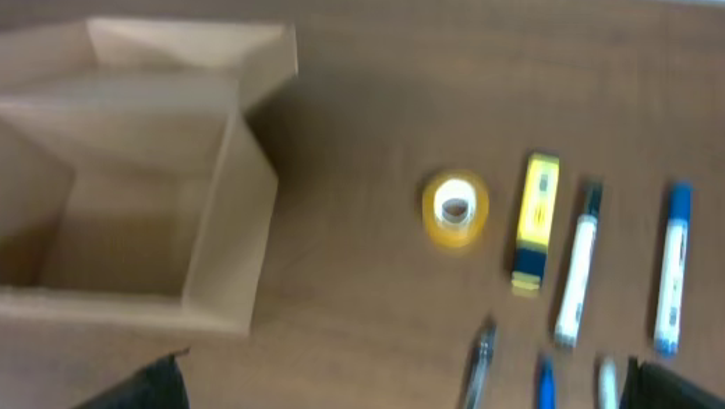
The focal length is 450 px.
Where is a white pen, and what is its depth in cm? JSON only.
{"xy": [586, 228], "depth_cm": 35.7}
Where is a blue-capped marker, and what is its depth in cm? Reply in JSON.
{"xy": [667, 337], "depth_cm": 32.4}
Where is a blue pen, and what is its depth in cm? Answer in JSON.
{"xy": [545, 380], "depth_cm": 32.0}
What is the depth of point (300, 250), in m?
0.372
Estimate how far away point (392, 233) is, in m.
0.375
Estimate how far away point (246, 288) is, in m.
0.340
